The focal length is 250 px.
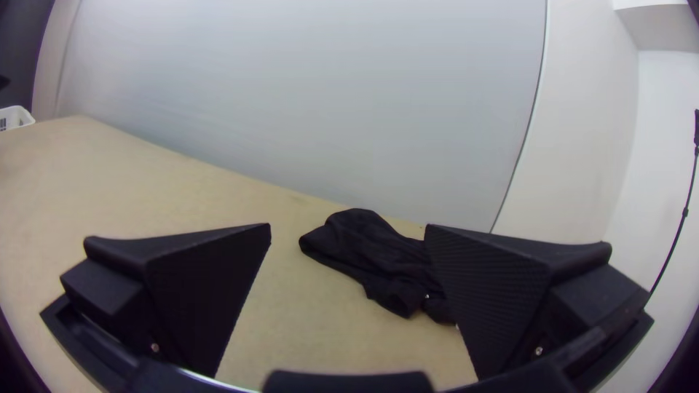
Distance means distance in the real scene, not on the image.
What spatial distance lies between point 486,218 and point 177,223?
785mm

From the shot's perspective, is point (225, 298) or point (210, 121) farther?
point (210, 121)

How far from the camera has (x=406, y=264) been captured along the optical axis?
0.31 meters

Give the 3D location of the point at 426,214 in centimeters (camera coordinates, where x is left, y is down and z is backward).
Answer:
(-21.0, 13.1, -66.2)

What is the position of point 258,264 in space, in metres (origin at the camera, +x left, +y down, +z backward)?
(0.037, 0.040, -0.091)

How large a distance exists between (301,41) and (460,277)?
0.59m

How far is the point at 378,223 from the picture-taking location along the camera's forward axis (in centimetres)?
43.1

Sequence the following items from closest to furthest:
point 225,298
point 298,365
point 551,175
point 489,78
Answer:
point 225,298 < point 298,365 < point 489,78 < point 551,175

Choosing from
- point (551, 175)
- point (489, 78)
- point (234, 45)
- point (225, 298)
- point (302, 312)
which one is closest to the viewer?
point (225, 298)

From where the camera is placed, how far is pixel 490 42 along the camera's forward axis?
556mm

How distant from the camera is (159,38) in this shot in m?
0.49

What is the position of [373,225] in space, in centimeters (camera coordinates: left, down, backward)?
(-3.9, 9.9, -41.2)

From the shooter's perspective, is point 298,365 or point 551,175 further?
point 551,175

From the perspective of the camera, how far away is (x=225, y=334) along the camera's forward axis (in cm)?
6.3

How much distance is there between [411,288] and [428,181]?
41.0 cm

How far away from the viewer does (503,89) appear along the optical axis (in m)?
0.59

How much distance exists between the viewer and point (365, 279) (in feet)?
0.98

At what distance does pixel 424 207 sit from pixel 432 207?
2.4 cm

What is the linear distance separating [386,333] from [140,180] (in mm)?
467

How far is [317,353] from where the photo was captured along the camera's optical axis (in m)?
0.18

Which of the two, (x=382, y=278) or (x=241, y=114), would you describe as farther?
(x=241, y=114)

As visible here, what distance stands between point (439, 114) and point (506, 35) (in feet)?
1.13

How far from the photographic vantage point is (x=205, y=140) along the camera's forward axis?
57.5 centimetres
